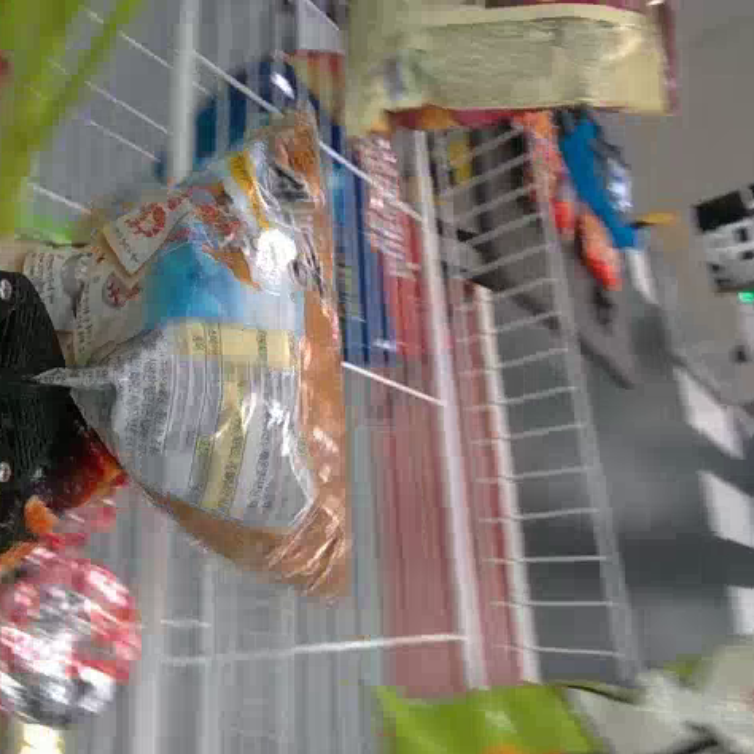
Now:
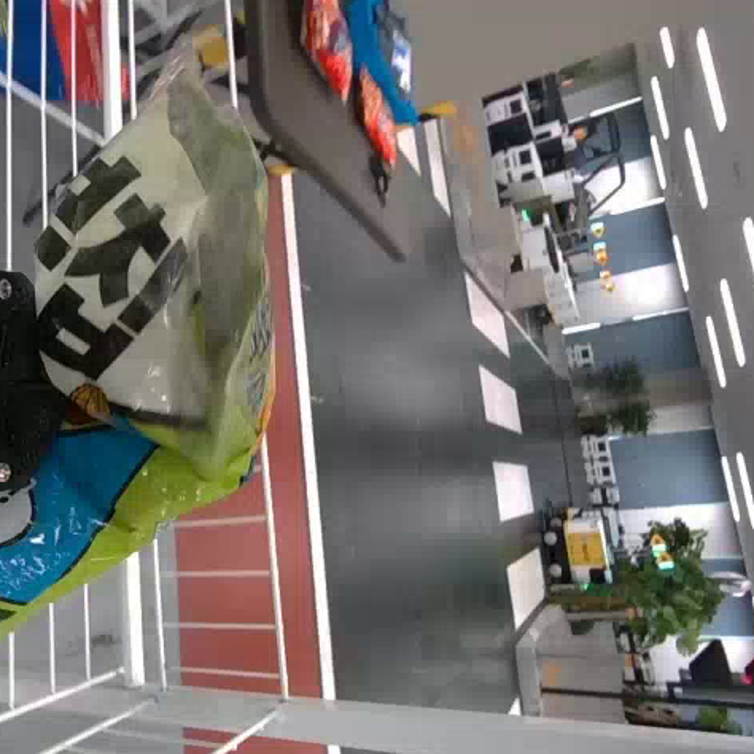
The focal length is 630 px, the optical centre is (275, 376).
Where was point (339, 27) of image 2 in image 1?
[563, 177]
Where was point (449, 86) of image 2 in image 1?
[664, 195]
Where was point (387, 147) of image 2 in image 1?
[610, 275]
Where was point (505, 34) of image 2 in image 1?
[731, 139]
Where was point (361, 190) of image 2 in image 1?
[587, 324]
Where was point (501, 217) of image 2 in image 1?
[718, 303]
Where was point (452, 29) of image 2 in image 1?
[667, 141]
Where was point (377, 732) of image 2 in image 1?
out of view
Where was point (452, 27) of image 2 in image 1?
[667, 140]
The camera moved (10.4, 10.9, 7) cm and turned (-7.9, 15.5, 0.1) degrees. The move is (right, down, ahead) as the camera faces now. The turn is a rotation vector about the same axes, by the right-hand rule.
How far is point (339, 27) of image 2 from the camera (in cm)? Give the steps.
In image 1: (563, 177)
Lens distortion: small
Corrected for the turn = (563, 177) rotated by (7.9, -15.5, -0.1) degrees = (384, 97)
Disparity in y = 97 - 27 = 70 px
Pixels from centre = 97 - 376 = -279 px
Depth = (focal length * move down - pixels from centre * move ahead) / disparity = (630 * 10.9 - (-279) * 7) / 70 = (6867 - (-1953)) / 70 = 8820 / 70 = 126.0 cm
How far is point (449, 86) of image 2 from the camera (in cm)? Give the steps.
In image 1: (664, 195)
Lens distortion: small
Corrected for the turn = (664, 195) rotated by (7.9, -15.5, -0.1) degrees = (470, 124)
Disparity in y = 124 - 86 = 38 px
Pixels from centre = 124 - 376 = -252 px
Depth = (focal length * move down - pixels from centre * move ahead) / disparity = (630 * 10.9 - (-252) * 7) / 38 = (6867 - (-1764)) / 38 = 8631 / 38 = 227.1 cm
